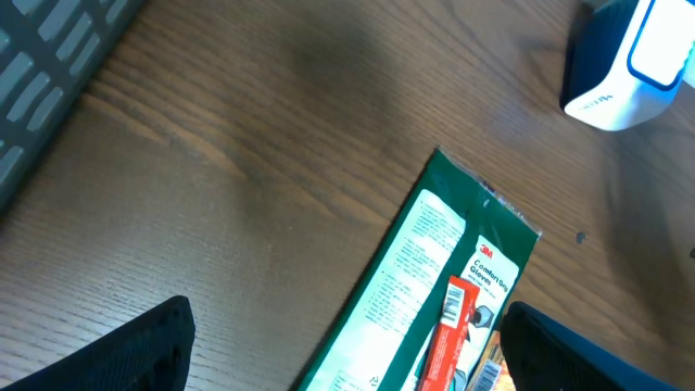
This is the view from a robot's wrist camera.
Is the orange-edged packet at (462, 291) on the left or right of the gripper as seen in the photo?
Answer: Right.
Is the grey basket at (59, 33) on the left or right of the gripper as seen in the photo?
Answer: Left.
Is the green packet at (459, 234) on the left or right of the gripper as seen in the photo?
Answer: Right.
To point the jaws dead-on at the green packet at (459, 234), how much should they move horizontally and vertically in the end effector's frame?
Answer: Right by 9.7 centimeters, down by 9.4 centimeters.
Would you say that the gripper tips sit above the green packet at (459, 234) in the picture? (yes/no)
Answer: No.
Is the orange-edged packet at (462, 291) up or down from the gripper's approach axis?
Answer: Down.
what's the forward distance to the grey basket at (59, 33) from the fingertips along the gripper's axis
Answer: 10.4 centimeters.
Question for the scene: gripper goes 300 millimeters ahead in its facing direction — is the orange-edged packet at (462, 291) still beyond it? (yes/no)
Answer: No.
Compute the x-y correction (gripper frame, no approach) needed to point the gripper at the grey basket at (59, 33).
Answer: Left by 13.2 centimeters, up by 6.9 centimeters.
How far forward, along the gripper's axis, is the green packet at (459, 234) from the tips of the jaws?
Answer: 19.4 centimeters.
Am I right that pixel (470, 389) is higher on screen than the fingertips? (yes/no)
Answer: No.
